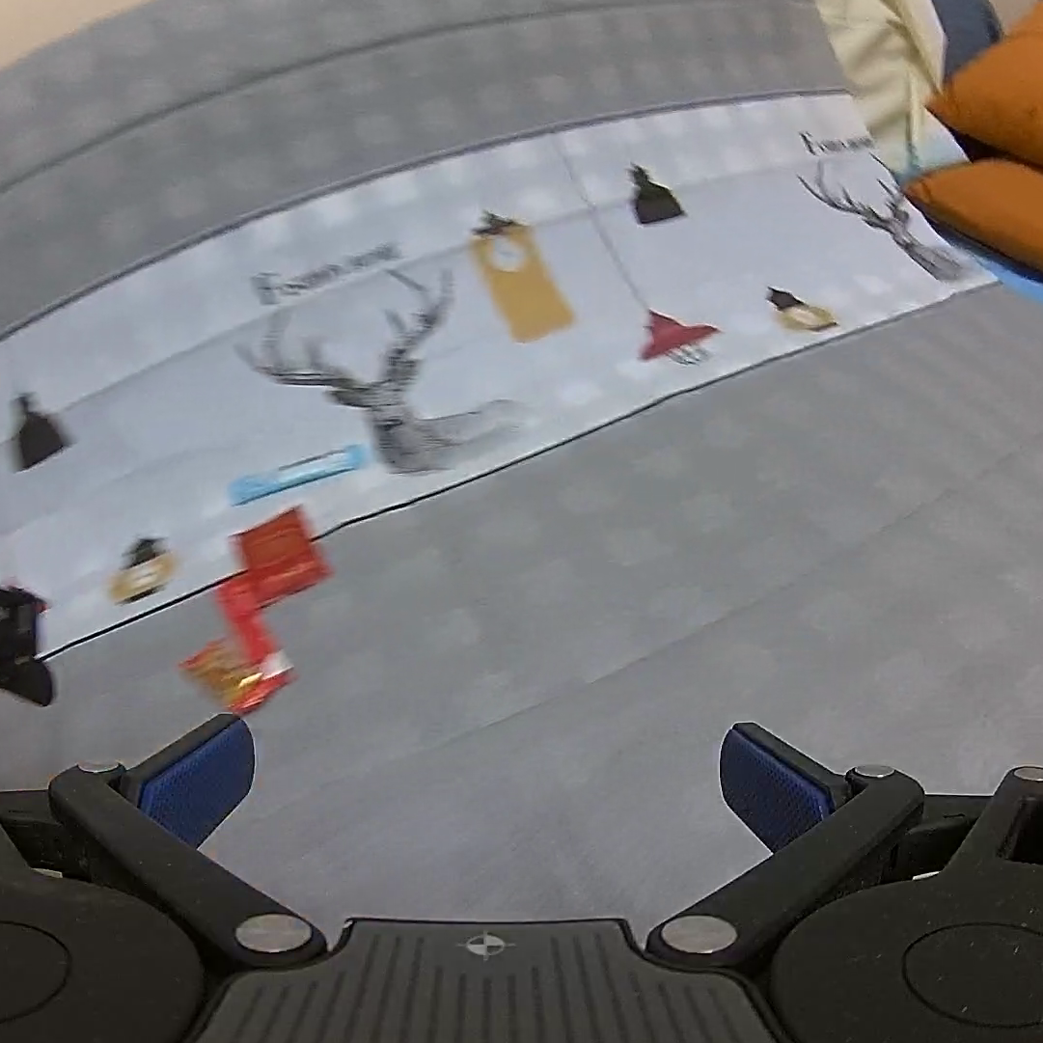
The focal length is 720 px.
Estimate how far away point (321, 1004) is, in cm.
4.7
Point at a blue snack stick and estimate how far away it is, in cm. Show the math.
Position in the image: (245, 490)
Edges: (230, 494), (366, 453)
Span in the image = sqrt((366 - 230)^2 + (494 - 453)^2) = 142 px
Real span ≈ 11.8 cm
Distance from the camera = focal length * real span / span in the image = 720 * 11.8 / 142 = 59.8 cm
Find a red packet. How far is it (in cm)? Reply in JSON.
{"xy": [278, 556], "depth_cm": 49.8}
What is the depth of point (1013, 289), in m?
0.614
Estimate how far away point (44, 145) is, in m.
0.475
